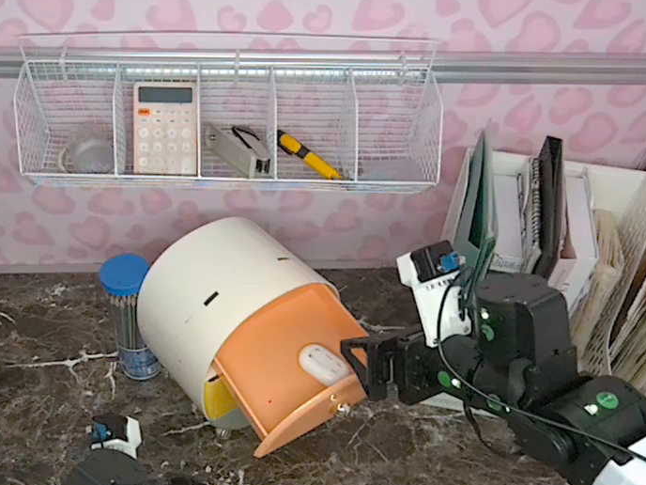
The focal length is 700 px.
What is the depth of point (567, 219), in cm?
85.0
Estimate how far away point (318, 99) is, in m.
1.043
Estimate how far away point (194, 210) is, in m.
1.191
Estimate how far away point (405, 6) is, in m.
0.935
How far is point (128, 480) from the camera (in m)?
0.601
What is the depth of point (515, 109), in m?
1.049
